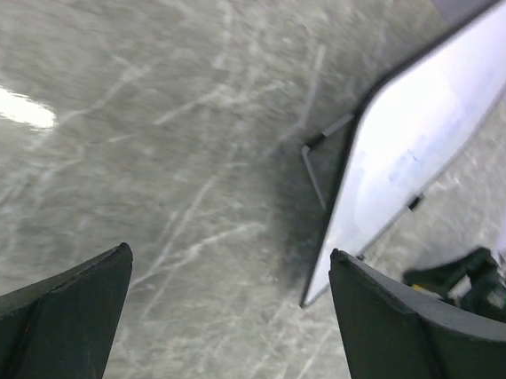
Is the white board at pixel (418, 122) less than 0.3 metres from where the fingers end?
Yes.
